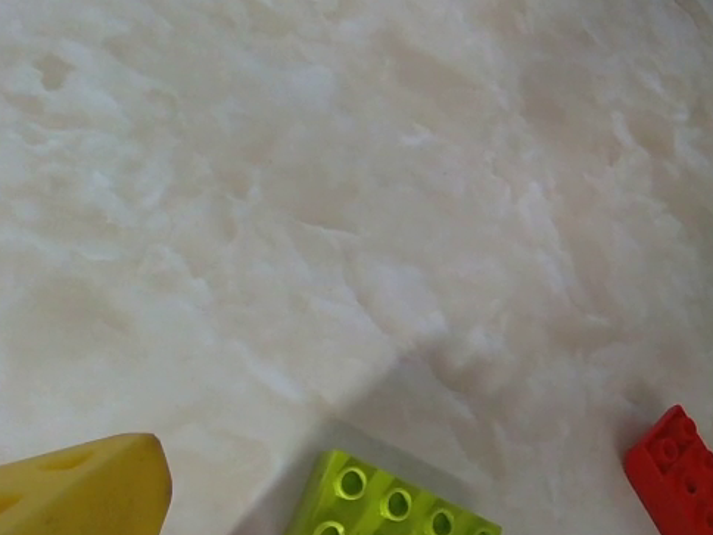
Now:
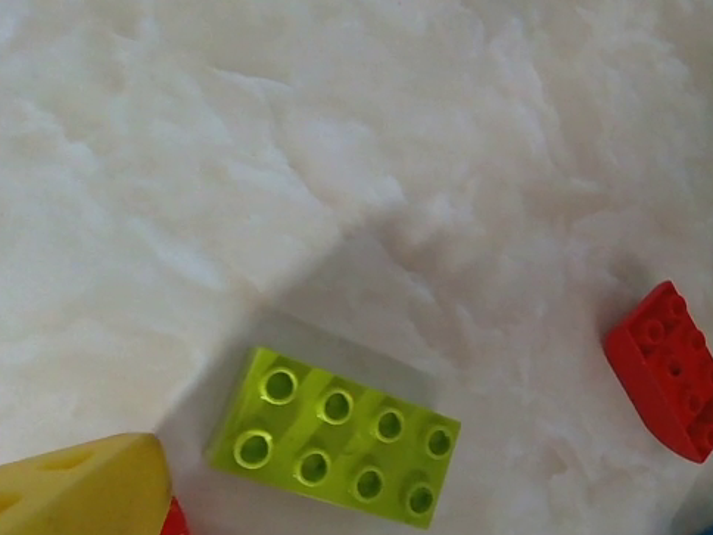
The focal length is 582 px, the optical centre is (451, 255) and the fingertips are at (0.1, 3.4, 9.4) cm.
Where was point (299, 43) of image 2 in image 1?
[367, 204]
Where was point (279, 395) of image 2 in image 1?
[351, 491]
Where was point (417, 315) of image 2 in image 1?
[459, 431]
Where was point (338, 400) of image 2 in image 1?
[398, 498]
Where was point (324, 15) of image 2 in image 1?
[386, 182]
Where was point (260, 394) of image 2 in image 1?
[334, 490]
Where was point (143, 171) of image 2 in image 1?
[245, 302]
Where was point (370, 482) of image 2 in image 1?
out of view
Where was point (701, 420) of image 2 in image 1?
out of view
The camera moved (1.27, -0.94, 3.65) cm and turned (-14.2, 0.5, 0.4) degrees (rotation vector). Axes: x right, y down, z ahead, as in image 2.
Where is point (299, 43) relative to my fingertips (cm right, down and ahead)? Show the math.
Match in image 1: (367, 204)
Lens distortion: small
Corrected for the turn = (367, 204) rotated by (14.2, -0.5, -0.4) degrees = (356, 53)
Parallax in x = 356 − 299 = 57 px
Pixels from centre = 356 − 451 = -95 px
Depth = (focal length × move right − pixels from centre × move ahead) ÷ parallax = (582 × 1.27 − (-95) × 3.65) ÷ 57 = (739.14 − (-346.75)) ÷ 57 = 1085.89 ÷ 57 = 19.1 cm
Right of the camera = (x − centre x) × depth ÷ focal length = (299 − 451) × 19.1 ÷ 582 = -5.0 cm
Down from the camera = (y − centre y) × depth ÷ focal length = (43 − 255) × 19.1 ÷ 582 = -7.0 cm
Offset = (right, down, depth) − fingertips = (-5.0, -7.0, 19.1) − (0.1, 3.4, 9.4) = (-5.1, -10.4, 9.7) cm
Would the fingertips close on that exact spot? no
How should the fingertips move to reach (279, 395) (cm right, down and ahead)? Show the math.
Match in image 1: (351, 491)
Lens distortion: small
Corrected for the turn = (351, 491) rotated by (14.2, -0.5, -0.4) degrees = (353, 336)
Parallax in x = 353 − 279 = 74 px
Pixels from centre = 353 − 451 = -98 px
Depth = (focal length × move right − pixels from centre × move ahead) ÷ parallax = (582 × 1.27 − (-98) × 3.65) ÷ 74 = (739.14 − (-357.7)) ÷ 74 = 1096.84 ÷ 74 = 14.8 cm
Right of the camera = (x − centre x) × depth ÷ focal length = (279 − 451) × 14.8 ÷ 582 = -4.4 cm
Down from the camera = (y − centre y) × depth ÷ focal length = (395 − 255) × 14.8 ÷ 582 = 3.6 cm
Offset = (right, down, depth) − fingertips = (-4.4, 3.6, 14.8) − (0.1, 3.4, 9.4) = (-4.5, 0.2, 5.4) cm
Would the fingertips close on that exact spot? no
